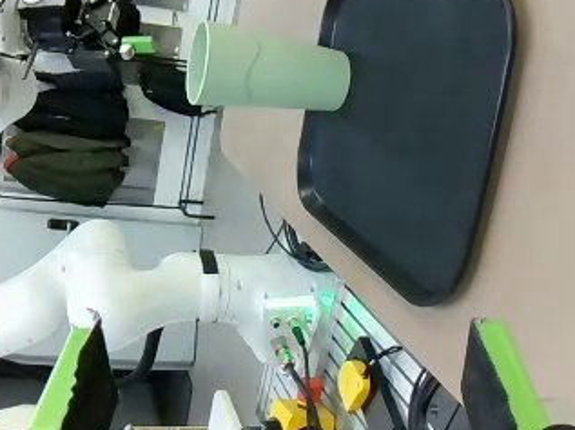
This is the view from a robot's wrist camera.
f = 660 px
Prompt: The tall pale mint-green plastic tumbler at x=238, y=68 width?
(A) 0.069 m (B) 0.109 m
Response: (A)

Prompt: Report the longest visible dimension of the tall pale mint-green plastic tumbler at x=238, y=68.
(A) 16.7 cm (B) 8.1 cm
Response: (A)

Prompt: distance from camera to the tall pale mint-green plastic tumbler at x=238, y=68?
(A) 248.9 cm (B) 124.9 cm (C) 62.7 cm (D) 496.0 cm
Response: (C)

